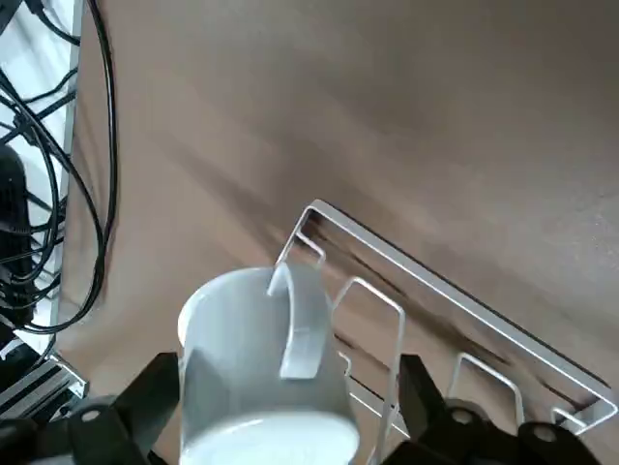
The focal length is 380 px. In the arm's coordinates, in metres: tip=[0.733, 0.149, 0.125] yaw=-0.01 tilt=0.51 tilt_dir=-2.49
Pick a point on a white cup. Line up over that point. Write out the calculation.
White cup: at (267, 372)
Where the gripper would land: (291, 359)
Gap right in the picture ≈ 0.006 m, after correcting for the viewing angle (in raw pixels, the point is left of the landing spot)
Gap up in the picture ≈ 0.020 m, after correcting for the viewing angle (in raw pixels, the point is below the landing spot)
Picture right, in the arm's axes = (cos(yaw), sin(yaw)) = (cos(-0.01), sin(-0.01)) = (1.000, -0.010)
Picture up, in the arm's axes = (-sin(yaw), cos(yaw)) = (0.010, 1.000)
Move = gap right × picture right + gap up × picture up = 0.006 × (1.000, -0.010) + 0.020 × (0.010, 1.000) = (0.006, 0.020) m
Target = tip + move = (0.733, 0.149) + (0.006, 0.020) = (0.739, 0.169) m
Distance to move = √(0.006² + 0.020²) = 0.021 m
Already lined up (within 0.02 m)? 0.021 ≥ 0.02, so no
